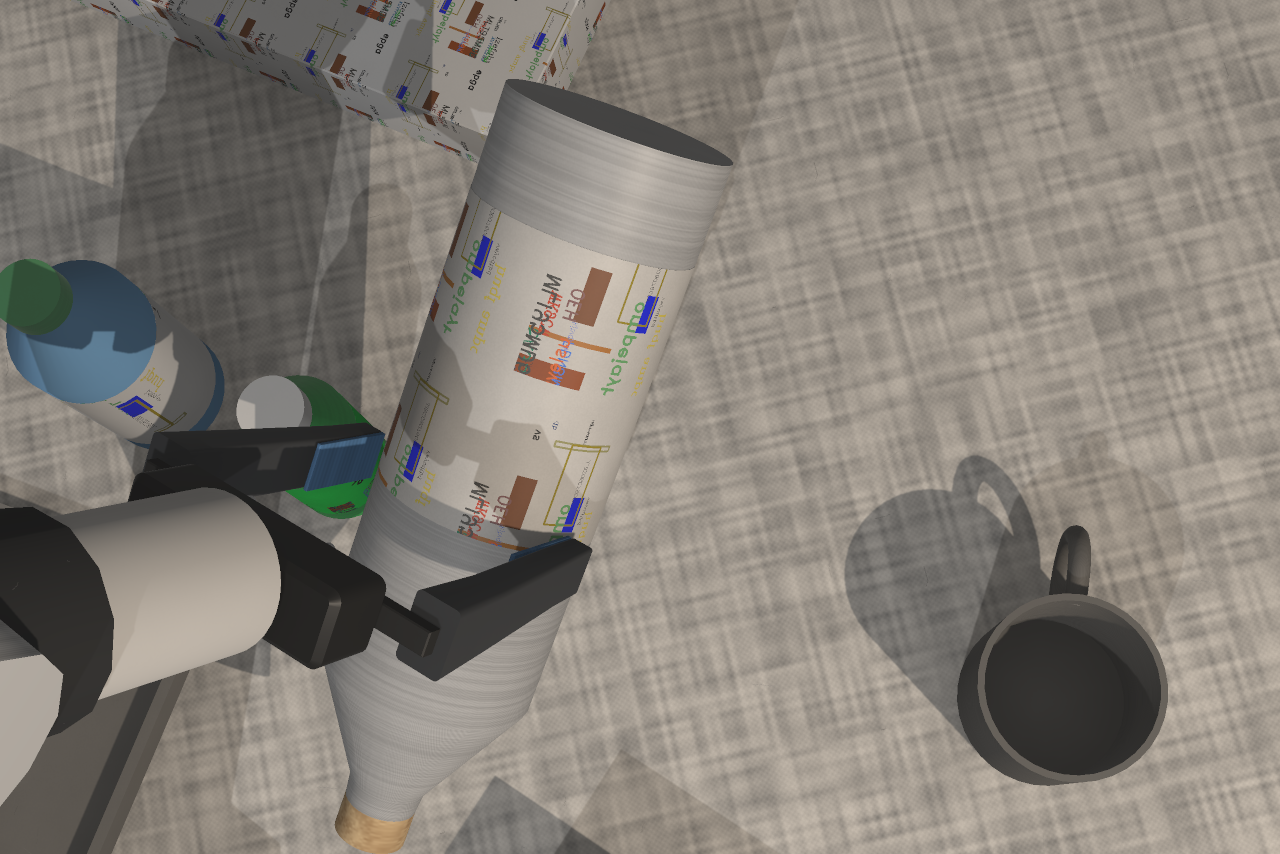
Q1. what is distance of the bottle at pixel (x=108, y=349) to the camera
Use centimetres. Leave out the unit.
A1. 73

Q2. Give me the range from the camera to the mug at pixel (x=1064, y=683). Use centimetres. Leave out the unit.
A2. 79

Q3. Distance, the spot at pixel (x=69, y=275) to the mug at pixel (x=1064, y=683), in centimetres? Leave out the unit.
A3. 49

